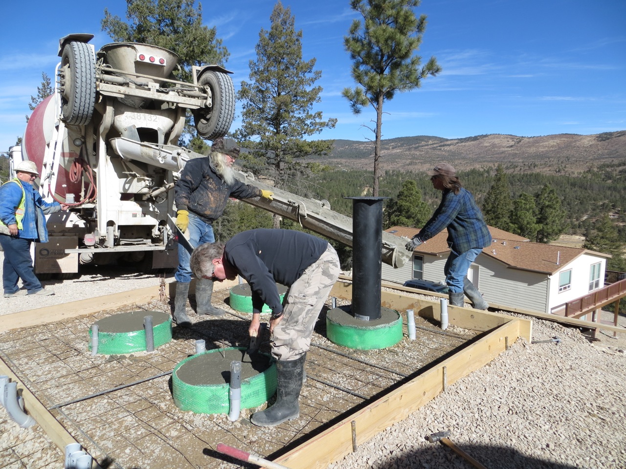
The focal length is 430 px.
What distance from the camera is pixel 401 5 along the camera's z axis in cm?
1270

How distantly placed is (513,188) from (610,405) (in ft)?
231

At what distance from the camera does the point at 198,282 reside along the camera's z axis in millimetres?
5156

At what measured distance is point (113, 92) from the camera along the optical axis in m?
5.74

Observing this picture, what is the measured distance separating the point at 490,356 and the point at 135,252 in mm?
6152

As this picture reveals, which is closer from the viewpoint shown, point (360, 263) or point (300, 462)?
point (300, 462)

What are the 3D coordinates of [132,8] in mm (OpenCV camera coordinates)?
(-6131, -7711, 14578)

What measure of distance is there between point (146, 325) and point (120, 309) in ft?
5.56

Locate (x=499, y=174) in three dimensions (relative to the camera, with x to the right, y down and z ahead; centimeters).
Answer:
(1420, -456, 3262)

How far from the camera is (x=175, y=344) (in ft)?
13.6

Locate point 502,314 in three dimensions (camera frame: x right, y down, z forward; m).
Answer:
(2.07, 0.88, 4.69)

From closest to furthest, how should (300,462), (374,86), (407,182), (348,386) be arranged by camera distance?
(300,462), (348,386), (374,86), (407,182)

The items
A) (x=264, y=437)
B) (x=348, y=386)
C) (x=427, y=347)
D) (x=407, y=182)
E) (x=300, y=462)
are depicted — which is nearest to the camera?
(x=300, y=462)

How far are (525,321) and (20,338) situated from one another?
5065 mm

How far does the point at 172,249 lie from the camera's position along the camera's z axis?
287 inches

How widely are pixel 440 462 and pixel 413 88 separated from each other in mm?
12418

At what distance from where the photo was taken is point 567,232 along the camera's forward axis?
2045 inches

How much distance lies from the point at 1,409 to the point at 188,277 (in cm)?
193

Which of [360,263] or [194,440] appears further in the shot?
[360,263]

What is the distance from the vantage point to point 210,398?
2818mm

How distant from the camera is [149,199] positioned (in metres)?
6.76

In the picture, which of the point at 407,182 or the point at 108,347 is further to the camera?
the point at 407,182

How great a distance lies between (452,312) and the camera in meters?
4.77
